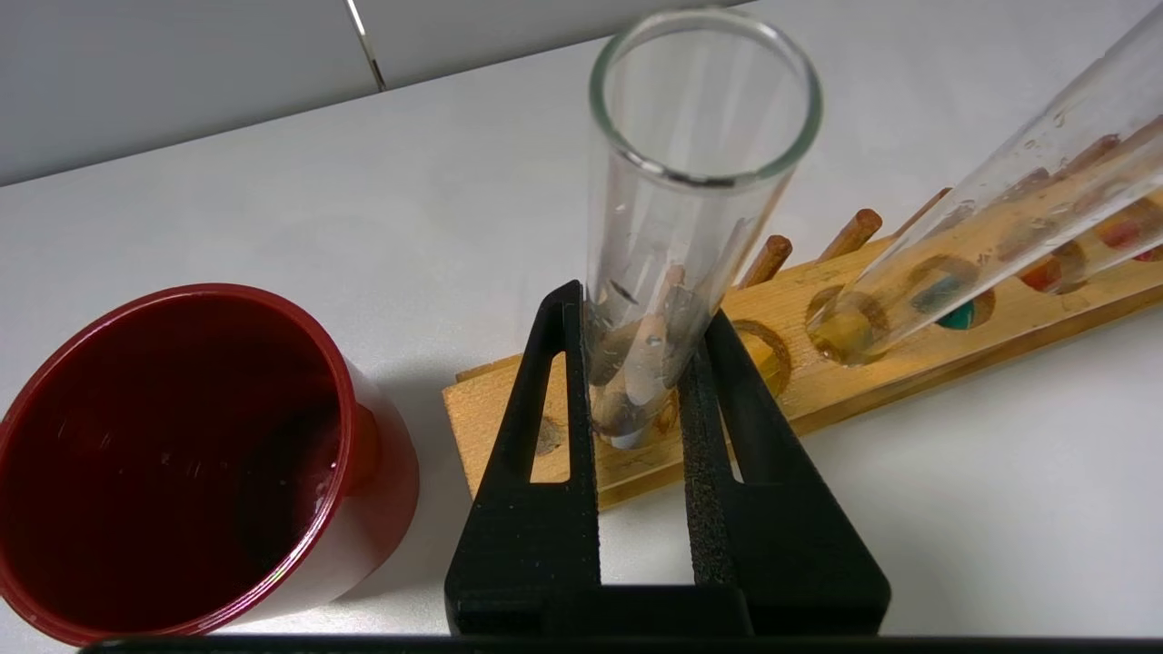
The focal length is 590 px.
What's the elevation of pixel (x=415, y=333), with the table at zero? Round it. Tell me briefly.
Its height is 0 cm.

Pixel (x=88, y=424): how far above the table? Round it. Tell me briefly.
It's 8 cm up.

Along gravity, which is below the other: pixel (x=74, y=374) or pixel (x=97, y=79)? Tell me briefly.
It's pixel (x=97, y=79).

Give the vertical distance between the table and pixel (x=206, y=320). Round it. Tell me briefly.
Its height is 8 cm.

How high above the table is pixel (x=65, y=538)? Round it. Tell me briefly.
Its height is 8 cm.

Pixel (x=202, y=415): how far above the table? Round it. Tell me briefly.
Its height is 5 cm.

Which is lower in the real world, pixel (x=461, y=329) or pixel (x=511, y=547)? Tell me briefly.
Pixel (x=461, y=329) is lower.

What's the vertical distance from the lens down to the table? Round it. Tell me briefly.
It's 22 cm up.

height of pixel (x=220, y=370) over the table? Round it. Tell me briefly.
It's 6 cm up.

